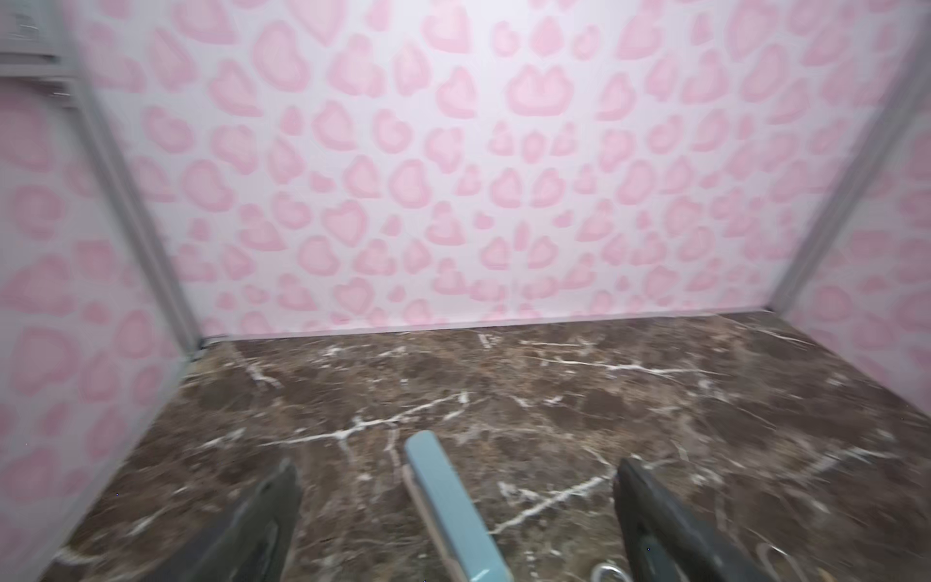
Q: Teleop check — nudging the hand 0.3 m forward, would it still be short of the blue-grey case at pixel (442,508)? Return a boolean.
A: False
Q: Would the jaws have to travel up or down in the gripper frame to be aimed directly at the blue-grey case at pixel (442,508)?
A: Down
